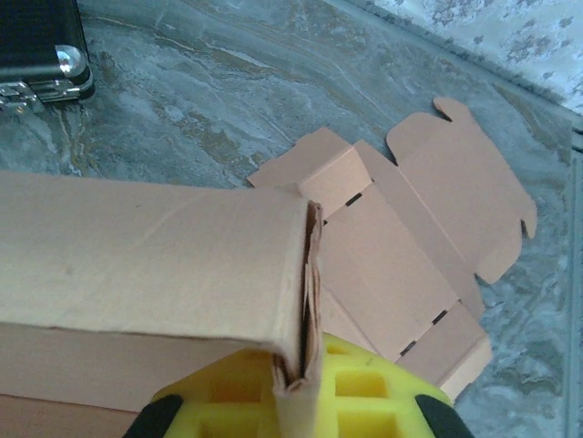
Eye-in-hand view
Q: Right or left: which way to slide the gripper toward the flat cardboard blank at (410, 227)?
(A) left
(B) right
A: B
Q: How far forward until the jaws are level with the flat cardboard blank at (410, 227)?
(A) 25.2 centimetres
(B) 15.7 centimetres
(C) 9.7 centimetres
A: A
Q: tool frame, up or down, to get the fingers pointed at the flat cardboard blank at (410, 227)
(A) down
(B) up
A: A
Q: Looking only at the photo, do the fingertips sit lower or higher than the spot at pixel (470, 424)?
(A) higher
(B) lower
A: A
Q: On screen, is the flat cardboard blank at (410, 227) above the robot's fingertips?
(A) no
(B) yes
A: B
